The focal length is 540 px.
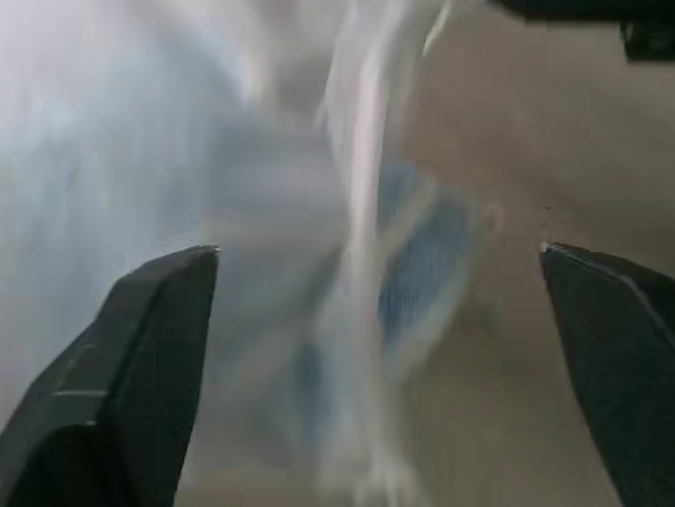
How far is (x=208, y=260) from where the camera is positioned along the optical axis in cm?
10.0

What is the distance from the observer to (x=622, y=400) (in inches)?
3.07

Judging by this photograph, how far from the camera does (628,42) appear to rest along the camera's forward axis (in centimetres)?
21.4

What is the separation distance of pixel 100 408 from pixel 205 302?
3.9 centimetres

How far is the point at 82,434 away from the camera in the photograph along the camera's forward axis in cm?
5.8

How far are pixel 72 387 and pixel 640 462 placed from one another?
2.92 inches

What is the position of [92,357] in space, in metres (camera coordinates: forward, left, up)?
(0.064, 0.030, -0.013)

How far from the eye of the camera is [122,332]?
0.222 feet

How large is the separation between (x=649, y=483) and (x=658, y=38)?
0.635ft

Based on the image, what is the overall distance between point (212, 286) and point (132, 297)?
1.12 inches

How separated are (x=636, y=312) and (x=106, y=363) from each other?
0.071 metres

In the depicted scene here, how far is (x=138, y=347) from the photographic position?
0.067 m

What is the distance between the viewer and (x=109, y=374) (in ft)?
0.205

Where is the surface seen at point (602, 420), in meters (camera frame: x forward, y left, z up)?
(0.084, -0.041, -0.026)

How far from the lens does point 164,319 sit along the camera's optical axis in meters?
0.075

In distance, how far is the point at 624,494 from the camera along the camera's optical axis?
78 mm

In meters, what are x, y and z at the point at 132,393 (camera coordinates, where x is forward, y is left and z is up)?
(0.064, 0.025, -0.017)
